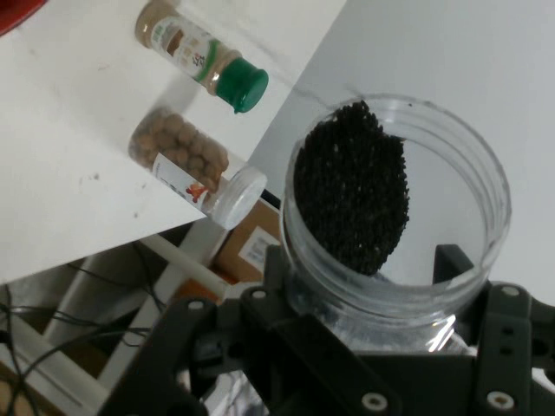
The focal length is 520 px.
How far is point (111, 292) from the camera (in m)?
1.58
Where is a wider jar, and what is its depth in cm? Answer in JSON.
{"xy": [214, 181], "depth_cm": 47.4}
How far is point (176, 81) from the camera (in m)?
0.49
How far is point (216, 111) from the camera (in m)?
0.61
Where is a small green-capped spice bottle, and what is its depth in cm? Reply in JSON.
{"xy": [218, 67], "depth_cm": 37.6}
